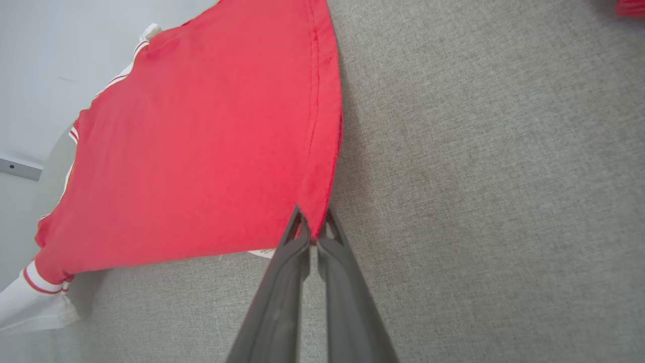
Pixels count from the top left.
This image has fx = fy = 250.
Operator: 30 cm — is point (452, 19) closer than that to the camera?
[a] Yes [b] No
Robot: a
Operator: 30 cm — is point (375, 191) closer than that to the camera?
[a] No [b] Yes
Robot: b
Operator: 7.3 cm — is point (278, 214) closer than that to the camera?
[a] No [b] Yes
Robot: a
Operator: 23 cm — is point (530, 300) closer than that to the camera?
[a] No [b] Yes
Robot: b
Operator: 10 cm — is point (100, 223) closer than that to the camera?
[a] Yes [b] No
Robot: b
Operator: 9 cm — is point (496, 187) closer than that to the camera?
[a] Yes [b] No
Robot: b
